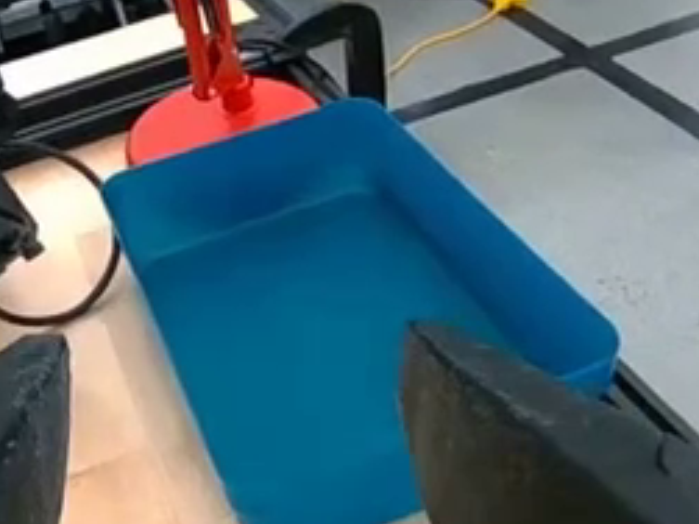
- range to the spot at (160, 185): 56.1 cm
- the spot at (196, 500) distance from lens: 44.5 cm
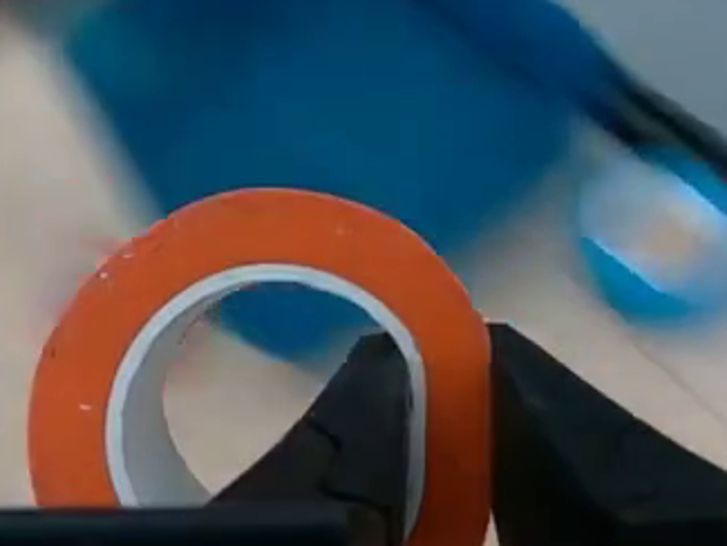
- range to the spot at (320, 48): 43.4 cm
- the spot at (164, 195) distance from lens: 40.5 cm
